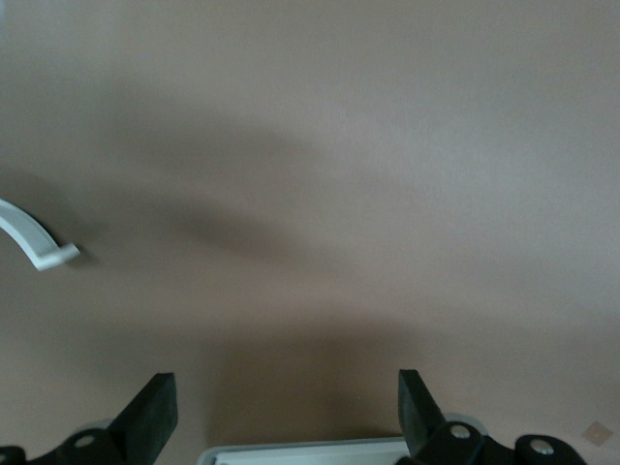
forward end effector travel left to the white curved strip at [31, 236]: 15.2 centimetres
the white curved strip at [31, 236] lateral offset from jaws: 22.6 centimetres to the left
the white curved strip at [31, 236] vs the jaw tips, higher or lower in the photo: higher
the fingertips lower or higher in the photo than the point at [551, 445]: higher
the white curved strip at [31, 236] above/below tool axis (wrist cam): 4.9 centimetres up
